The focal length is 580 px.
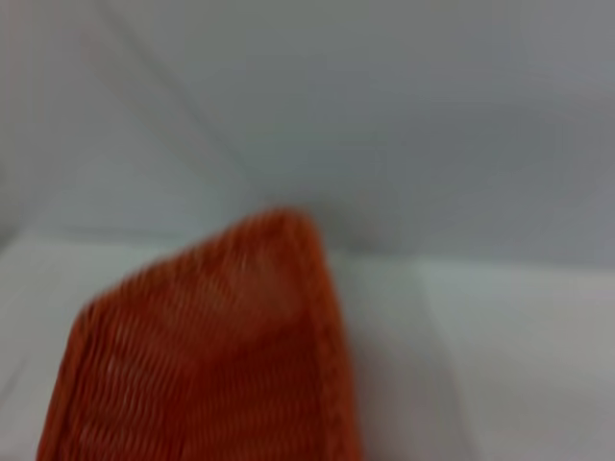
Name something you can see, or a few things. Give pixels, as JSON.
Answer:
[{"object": "orange basket", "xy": [222, 356]}]

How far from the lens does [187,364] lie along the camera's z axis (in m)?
0.504

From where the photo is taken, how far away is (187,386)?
500mm
